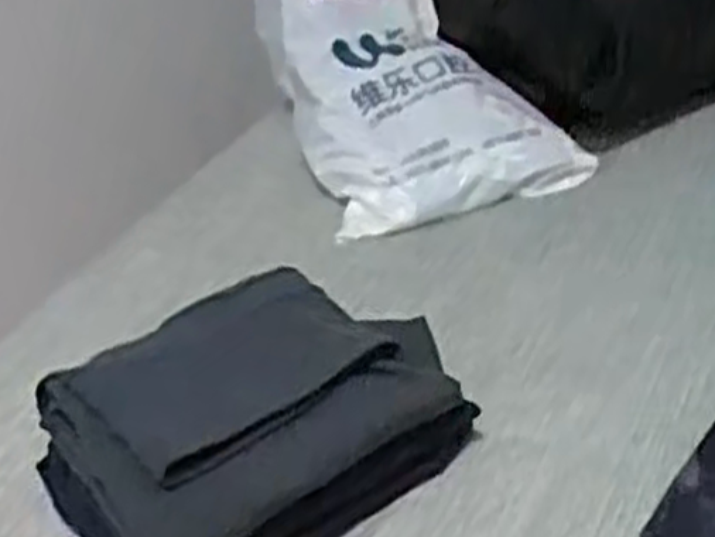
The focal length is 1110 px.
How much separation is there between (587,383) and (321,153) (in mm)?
362

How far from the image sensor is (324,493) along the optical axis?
2.047 feet

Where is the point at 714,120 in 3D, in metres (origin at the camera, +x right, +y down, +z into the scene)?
(0.328, -0.136, 1.013)

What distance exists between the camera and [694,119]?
1.019 meters

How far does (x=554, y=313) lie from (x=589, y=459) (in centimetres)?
17.5

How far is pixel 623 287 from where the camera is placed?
0.845 m

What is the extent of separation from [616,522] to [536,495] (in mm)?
53

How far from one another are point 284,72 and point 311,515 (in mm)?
567

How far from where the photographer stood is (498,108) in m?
0.983

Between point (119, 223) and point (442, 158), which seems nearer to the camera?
point (442, 158)

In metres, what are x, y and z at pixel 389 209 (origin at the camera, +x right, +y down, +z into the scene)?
(0.026, -0.048, 0.915)

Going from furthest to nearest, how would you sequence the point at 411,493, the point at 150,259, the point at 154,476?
the point at 150,259 > the point at 411,493 > the point at 154,476

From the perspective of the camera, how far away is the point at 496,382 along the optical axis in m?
0.755

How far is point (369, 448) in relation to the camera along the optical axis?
2.083 feet

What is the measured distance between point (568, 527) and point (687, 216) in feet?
1.231

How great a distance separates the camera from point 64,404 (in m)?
0.632

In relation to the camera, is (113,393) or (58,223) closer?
(113,393)

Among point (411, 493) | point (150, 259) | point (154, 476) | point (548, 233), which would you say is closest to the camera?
point (154, 476)

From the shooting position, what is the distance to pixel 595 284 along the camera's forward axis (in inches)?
33.42

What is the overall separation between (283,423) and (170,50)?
0.650 m

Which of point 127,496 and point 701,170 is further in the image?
point 701,170

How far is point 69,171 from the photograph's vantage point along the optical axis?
3.430ft

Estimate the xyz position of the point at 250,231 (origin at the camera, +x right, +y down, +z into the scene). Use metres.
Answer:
(-0.093, -0.033, 0.982)
